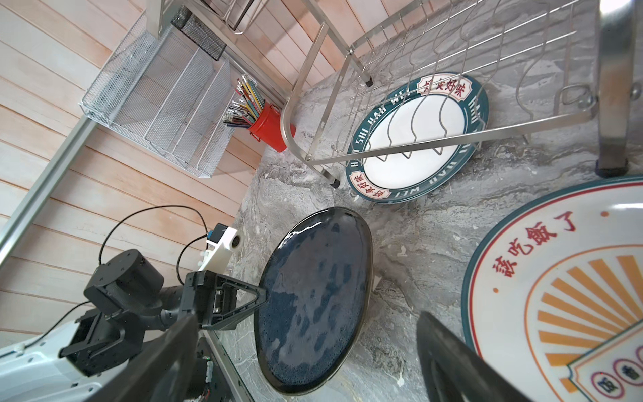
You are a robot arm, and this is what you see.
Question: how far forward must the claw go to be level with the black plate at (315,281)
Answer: 12.8 cm

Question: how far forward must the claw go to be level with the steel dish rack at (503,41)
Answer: 28.7 cm

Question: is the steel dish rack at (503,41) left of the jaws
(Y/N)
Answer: N

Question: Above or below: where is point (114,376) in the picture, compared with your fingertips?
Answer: below

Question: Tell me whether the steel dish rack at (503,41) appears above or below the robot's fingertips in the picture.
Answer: above

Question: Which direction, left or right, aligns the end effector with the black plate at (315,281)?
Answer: right

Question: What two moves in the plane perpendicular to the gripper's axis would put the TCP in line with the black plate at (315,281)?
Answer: 1.4 cm to the right; 10.9 cm down

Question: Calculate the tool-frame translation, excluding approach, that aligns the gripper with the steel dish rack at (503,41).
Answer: 26.6 cm to the right; 12.7 cm up

